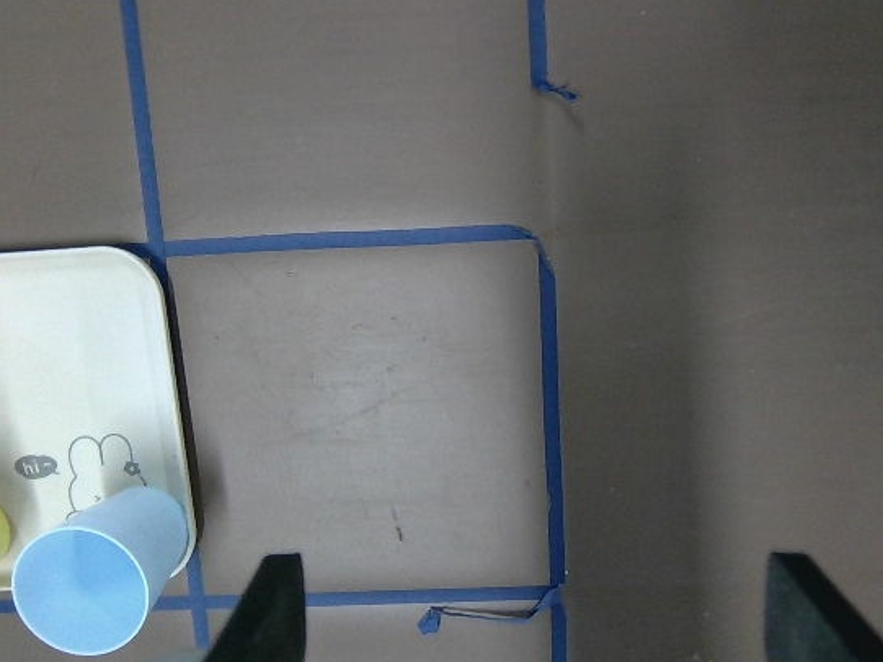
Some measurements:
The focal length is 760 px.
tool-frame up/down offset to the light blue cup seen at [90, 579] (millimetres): 151 down
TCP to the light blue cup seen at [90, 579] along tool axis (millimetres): 289
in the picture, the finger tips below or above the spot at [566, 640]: above
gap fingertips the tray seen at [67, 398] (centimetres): 43
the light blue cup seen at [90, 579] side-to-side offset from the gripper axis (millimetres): 258 left
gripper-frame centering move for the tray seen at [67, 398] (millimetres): 282 left, 45 down
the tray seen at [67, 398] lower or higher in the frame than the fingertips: higher
